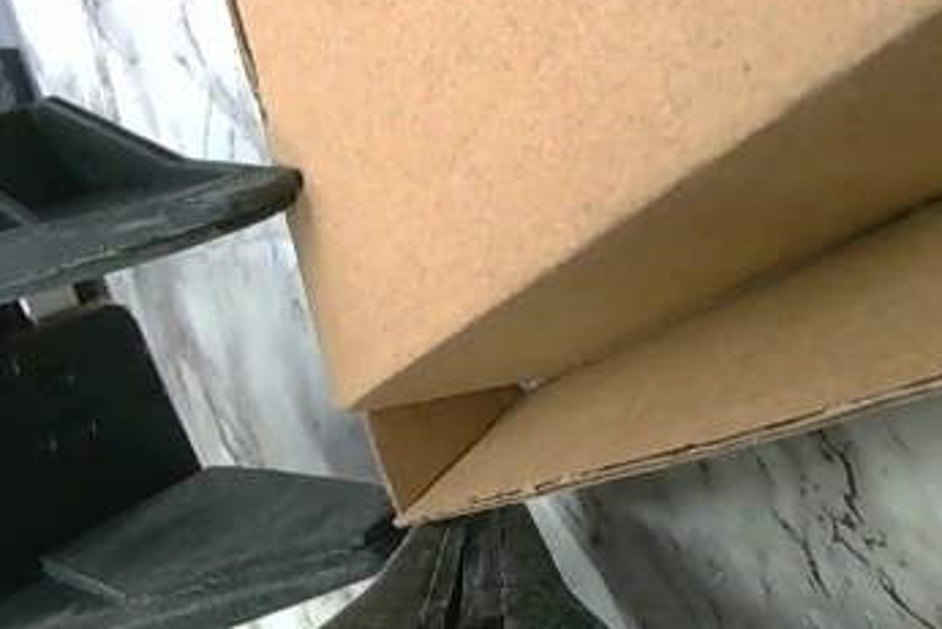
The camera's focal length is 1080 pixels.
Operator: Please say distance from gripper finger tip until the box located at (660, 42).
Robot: ~89 millimetres.
